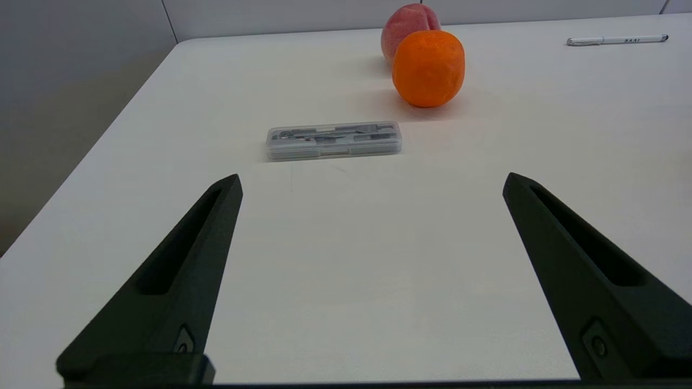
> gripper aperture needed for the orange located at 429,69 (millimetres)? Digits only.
73
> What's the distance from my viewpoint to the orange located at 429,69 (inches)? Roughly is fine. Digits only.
13
